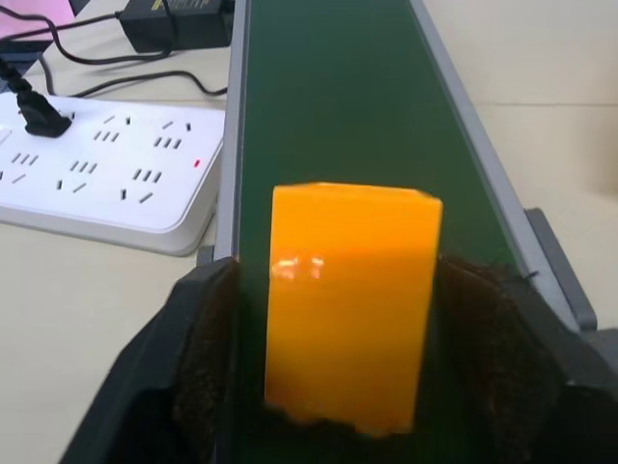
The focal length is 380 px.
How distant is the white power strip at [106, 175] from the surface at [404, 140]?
18.9 cm
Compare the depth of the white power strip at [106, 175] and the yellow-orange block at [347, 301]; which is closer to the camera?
The yellow-orange block
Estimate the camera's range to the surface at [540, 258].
11.1 cm
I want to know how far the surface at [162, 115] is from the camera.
25.8 cm
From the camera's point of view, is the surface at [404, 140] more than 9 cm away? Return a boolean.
True
